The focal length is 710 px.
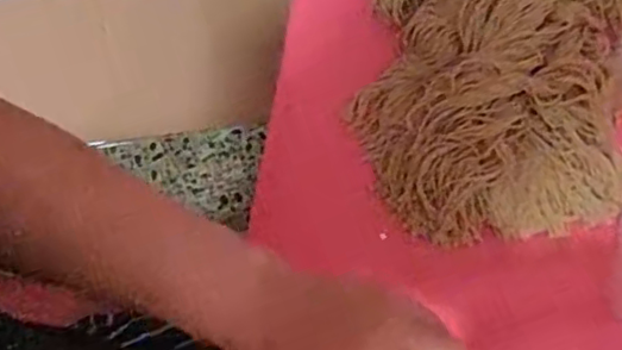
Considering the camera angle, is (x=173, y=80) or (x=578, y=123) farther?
(x=173, y=80)

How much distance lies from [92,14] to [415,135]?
0.63 m

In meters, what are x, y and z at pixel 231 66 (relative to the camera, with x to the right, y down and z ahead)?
(-0.118, -0.162, 1.034)

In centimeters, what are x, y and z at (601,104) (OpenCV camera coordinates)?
(22.4, -5.6, 54.4)

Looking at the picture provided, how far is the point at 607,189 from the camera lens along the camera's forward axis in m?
0.55

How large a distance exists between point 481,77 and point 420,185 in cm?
9.3

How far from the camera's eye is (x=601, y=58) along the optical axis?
1.800 feet

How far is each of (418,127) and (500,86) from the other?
0.226 ft

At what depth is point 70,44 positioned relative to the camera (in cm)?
100.9

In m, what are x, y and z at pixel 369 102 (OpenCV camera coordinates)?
(0.048, -0.061, 0.585)

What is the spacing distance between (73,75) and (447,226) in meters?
0.69

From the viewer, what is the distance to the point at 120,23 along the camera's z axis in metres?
1.01

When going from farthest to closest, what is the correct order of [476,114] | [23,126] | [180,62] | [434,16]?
1. [180,62]
2. [434,16]
3. [476,114]
4. [23,126]

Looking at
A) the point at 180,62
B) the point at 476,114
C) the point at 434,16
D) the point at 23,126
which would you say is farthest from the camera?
the point at 180,62

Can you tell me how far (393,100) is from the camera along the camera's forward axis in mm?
577

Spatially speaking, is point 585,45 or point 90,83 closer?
point 585,45

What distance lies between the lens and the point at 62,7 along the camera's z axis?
3.234ft

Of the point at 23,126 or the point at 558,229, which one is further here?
the point at 558,229

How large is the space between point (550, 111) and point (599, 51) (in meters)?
0.07

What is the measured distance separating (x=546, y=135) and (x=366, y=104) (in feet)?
0.47

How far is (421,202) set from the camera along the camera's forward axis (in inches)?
21.46

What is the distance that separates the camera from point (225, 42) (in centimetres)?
101.6

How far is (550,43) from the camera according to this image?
21.16 inches
